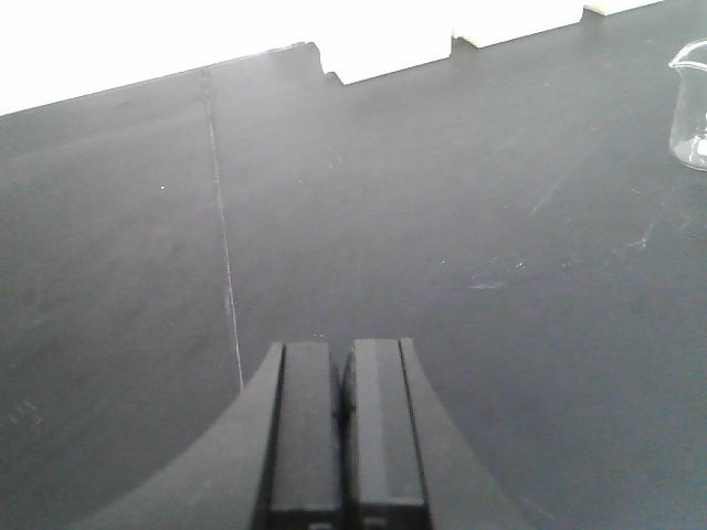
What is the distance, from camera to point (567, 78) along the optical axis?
20.55 inches

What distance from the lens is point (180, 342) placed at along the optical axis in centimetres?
32.7

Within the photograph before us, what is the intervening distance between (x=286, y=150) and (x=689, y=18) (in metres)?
0.468

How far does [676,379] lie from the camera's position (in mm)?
254

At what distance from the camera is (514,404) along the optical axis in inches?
10.15

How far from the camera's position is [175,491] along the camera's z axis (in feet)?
0.224

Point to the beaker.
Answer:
(692, 104)

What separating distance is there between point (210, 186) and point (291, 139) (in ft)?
0.309

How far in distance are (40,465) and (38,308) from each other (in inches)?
5.32

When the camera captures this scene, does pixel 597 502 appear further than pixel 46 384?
No

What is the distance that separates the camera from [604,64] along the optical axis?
0.534 meters

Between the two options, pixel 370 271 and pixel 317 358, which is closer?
pixel 317 358

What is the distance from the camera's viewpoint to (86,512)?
241 mm

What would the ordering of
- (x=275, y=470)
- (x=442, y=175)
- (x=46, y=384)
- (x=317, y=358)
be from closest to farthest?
1. (x=275, y=470)
2. (x=317, y=358)
3. (x=46, y=384)
4. (x=442, y=175)

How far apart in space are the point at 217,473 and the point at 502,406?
0.213 meters

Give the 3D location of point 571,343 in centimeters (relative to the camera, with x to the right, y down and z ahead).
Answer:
(11.8, 5.3, 27.9)

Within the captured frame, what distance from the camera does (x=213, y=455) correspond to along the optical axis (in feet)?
0.252

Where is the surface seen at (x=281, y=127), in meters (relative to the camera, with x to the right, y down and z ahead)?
(-0.060, -0.114, 0.549)
